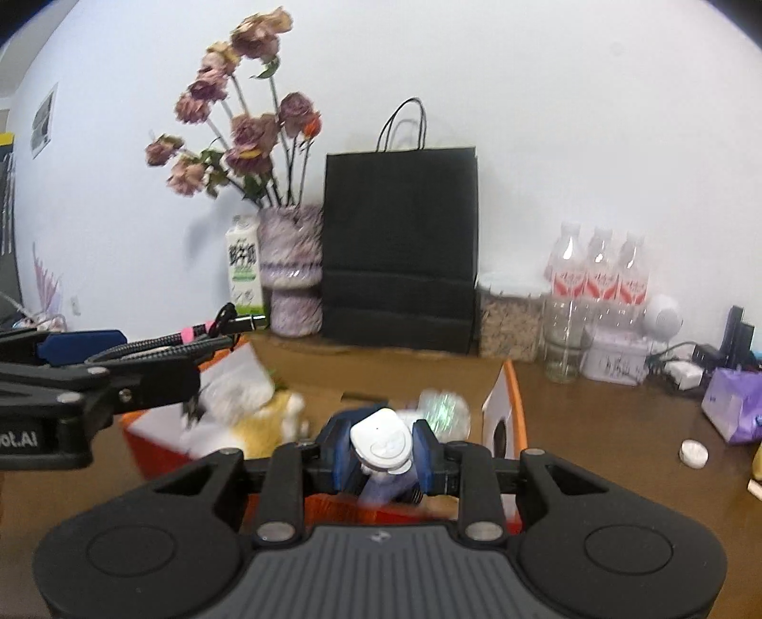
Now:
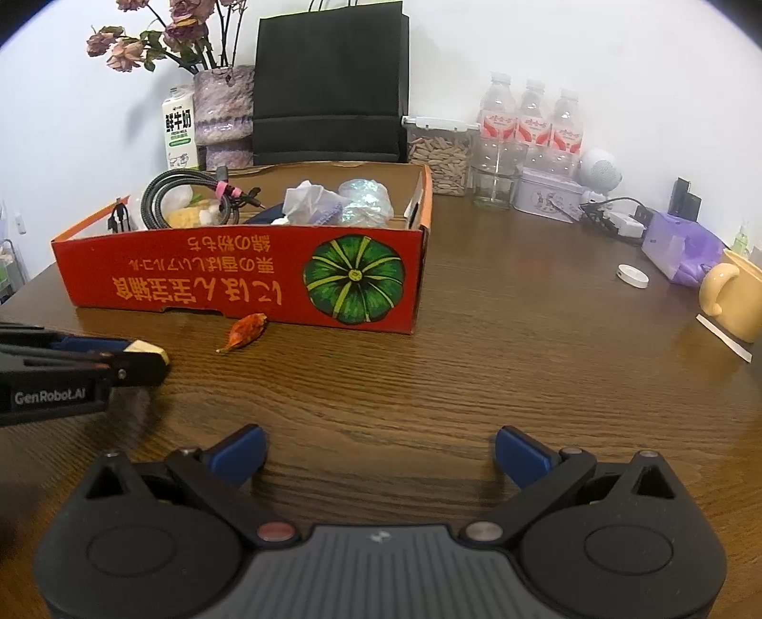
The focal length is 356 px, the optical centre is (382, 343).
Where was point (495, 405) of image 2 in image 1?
out of view
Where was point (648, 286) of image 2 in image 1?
[706, 464]
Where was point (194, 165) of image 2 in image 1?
[259, 305]
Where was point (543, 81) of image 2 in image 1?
[610, 228]
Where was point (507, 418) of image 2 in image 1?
out of view
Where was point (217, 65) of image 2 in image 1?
[283, 203]
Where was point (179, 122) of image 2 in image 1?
[243, 256]
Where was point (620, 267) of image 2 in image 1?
[683, 446]
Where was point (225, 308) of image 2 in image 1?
hidden
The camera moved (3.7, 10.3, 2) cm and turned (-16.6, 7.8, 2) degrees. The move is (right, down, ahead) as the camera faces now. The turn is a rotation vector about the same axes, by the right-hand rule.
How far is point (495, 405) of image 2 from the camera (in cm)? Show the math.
In image 1: out of view, so can't triangulate
Estimated depth ≈ 18.3 cm
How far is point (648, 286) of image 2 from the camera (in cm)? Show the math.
In image 1: (706, 464)
Lens distortion: too large to triangulate
Estimated depth ≈ 32.0 cm
